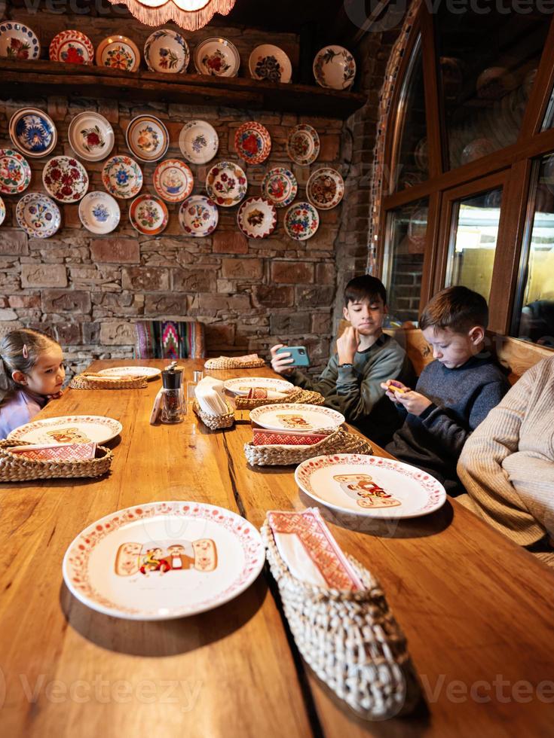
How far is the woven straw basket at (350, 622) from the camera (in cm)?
46.0
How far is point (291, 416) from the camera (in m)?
1.318
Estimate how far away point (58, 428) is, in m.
1.227
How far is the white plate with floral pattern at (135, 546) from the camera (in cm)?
63.9
